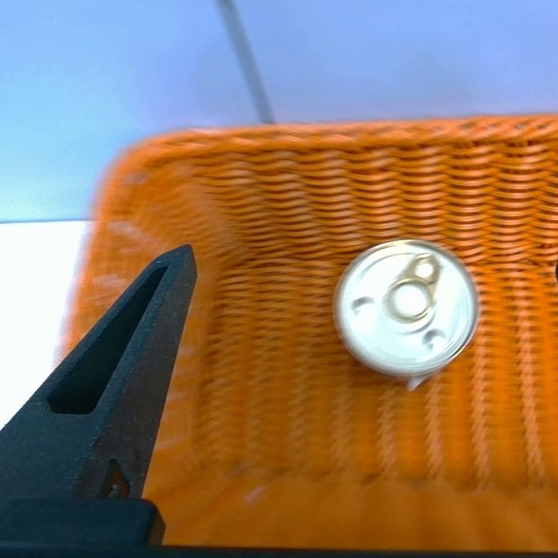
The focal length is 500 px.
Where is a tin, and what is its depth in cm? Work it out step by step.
Position in the image: (408, 295)
Endpoints: (356, 357), (456, 257)
Span in the image = √((456 - 356)² + (357 - 257)²) = 141 px
True span ≈ 7.0 cm
Depth = focal length · true span / span in the image = 500 · 7.0 / 141 = 24.8 cm
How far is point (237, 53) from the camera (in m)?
0.21
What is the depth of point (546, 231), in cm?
27.2
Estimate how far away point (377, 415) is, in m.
0.27
